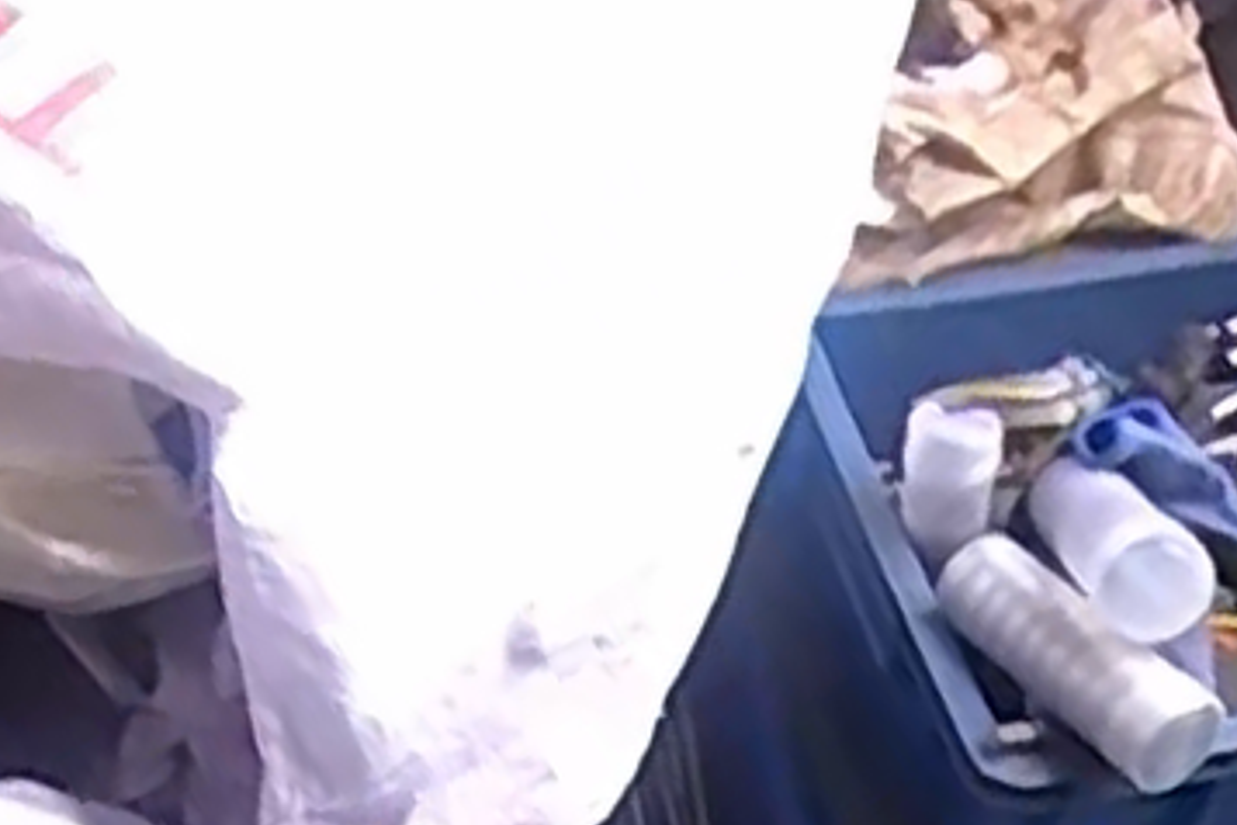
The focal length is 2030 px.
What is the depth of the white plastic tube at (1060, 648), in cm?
78.9
